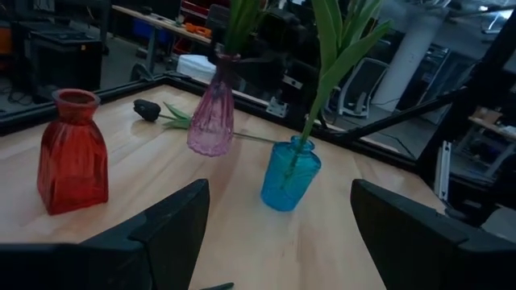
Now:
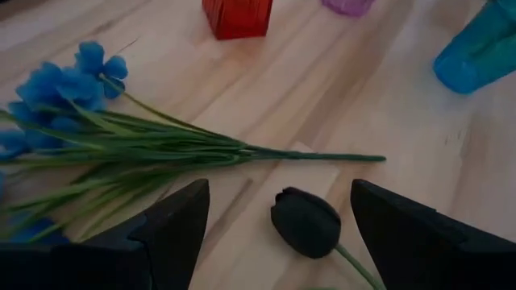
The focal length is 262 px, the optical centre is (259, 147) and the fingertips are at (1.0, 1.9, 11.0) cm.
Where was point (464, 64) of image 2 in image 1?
[280, 191]
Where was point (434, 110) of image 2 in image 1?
[268, 230]
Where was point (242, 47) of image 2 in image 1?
[80, 216]
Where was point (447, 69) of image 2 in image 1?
[270, 196]
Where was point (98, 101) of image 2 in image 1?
out of view
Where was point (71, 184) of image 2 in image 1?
out of view
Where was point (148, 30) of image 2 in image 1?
out of view
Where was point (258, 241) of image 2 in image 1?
out of view
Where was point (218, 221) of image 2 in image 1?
out of view
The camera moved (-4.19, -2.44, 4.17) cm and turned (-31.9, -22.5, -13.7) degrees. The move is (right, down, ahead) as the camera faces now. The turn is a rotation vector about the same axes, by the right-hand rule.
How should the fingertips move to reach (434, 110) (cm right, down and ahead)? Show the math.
Same point in image 1: (268, 230)
Lens distortion: small
Corrected for the turn = (268, 230) rotated by (31.9, 22.5, 13.7) degrees = (375, 94)
Shift in x = 375 - 434 = -59 px
Pixels from centre = 375 - 259 = 116 px
Depth = (focal length * move right - pixels from centre * move ahead) / shift = (262 * (-4.19) - 116 * 4.17) / (-59) = (-1097.78 - 483.72) / (-59) = -1581.5 / (-59) = 26.8 cm
Right of the camera ~ 18.1 cm
Down from the camera ~ -3.8 cm
From the fingertips = (right, down, depth) - fingertips = (18.1, -3.8, 26.8) - (1.0, 1.9, 11.0) = (17.1, -5.7, 15.8) cm
Between the fingers? no
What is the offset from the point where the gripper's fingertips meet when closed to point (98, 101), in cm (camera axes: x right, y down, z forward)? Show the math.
Same point in image 1: out of view, so can't triangulate
Depth ~ 16.9 cm
Right of the camera = (x - centre x) * depth / focal length = (98 - 259) * 16.9 / 262 = -10.4 cm
Down from the camera = (y - centre y) * depth / focal length = (101 - 147) * 16.9 / 262 = -3.0 cm
From the fingertips = (right, down, depth) - fingertips = (-10.4, -3.0, 16.9) - (1.0, 1.9, 11.0) = (-11.4, -4.9, 5.9) cm
Between the fingers? no
